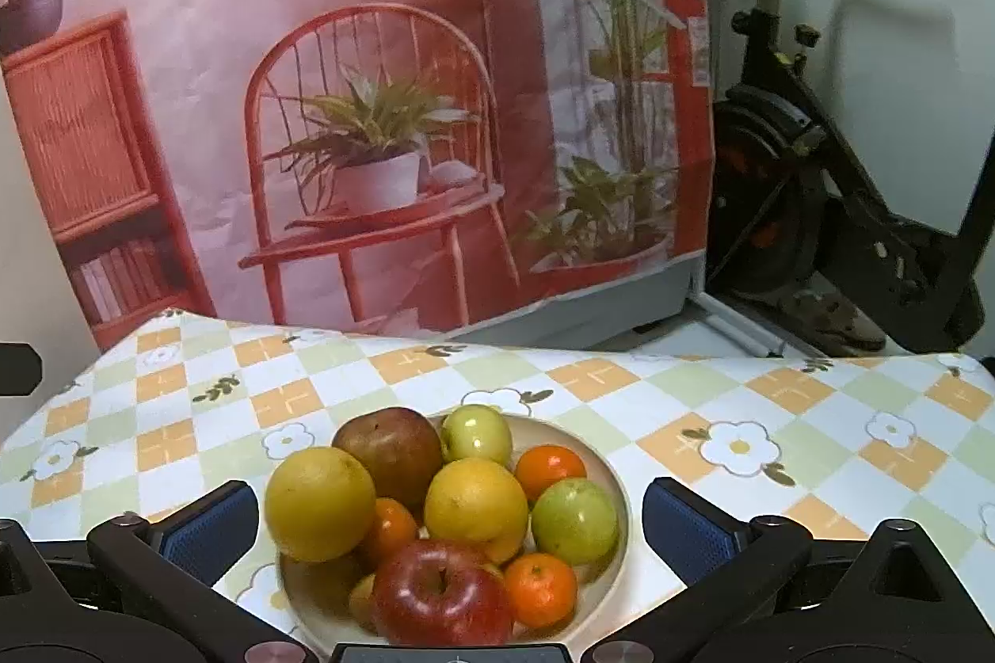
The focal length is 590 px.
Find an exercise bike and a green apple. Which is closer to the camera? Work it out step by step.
Exercise bike: at (779, 225), depth ~ 112.4 cm
Green apple: at (572, 518), depth ~ 28.1 cm
Comparison: 28.1 < 112.4
Closer: green apple
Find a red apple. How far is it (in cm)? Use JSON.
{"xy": [436, 593], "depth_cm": 23.7}
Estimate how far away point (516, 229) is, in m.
1.060
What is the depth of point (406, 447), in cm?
33.0
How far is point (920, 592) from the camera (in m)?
0.061
